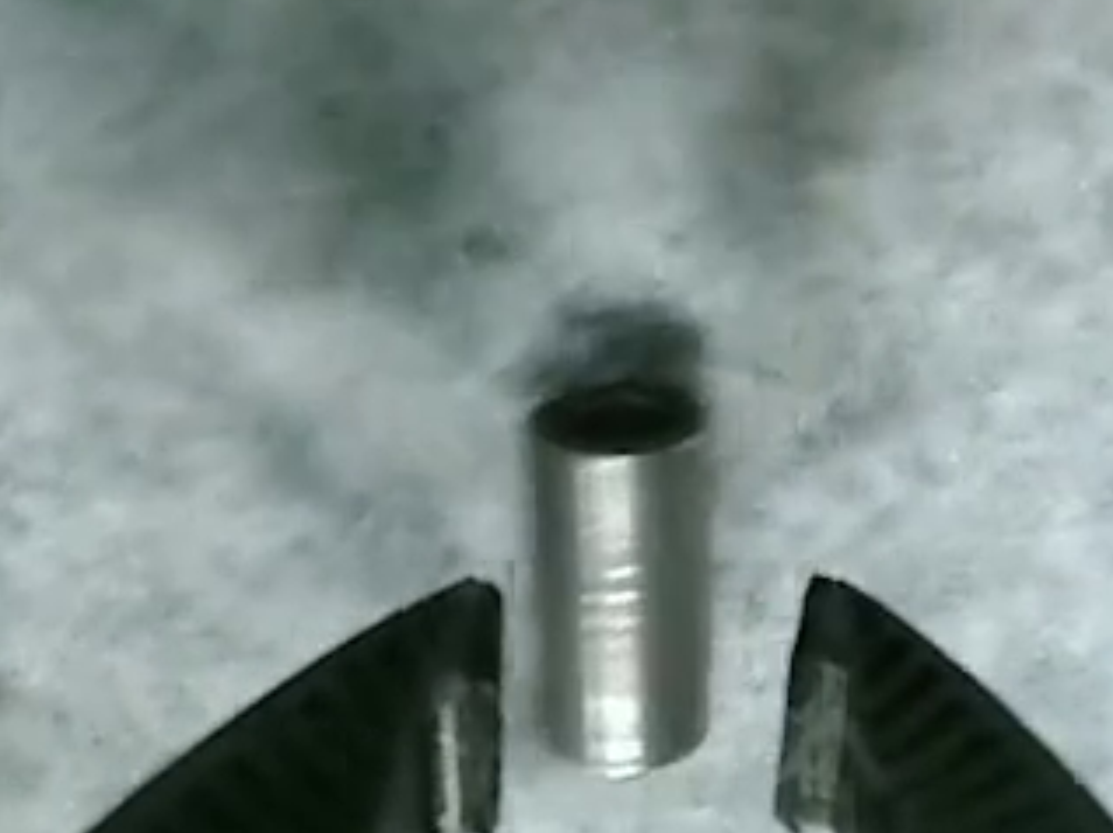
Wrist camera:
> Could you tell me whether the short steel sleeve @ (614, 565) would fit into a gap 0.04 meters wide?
yes
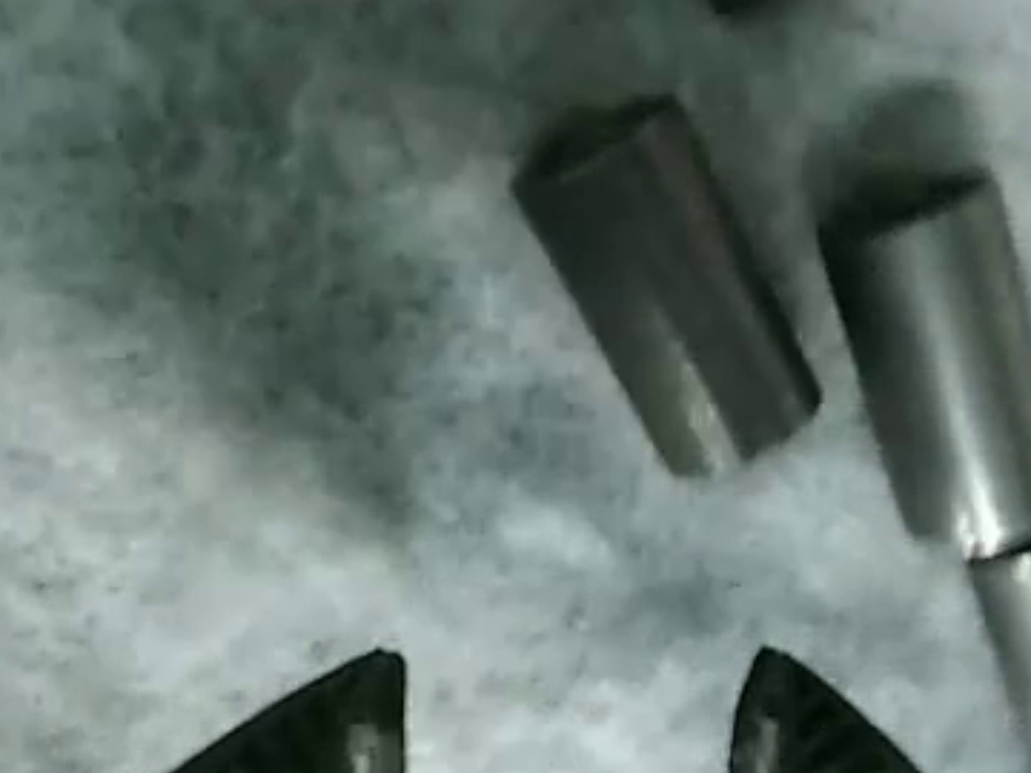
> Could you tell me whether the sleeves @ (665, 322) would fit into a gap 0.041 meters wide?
yes
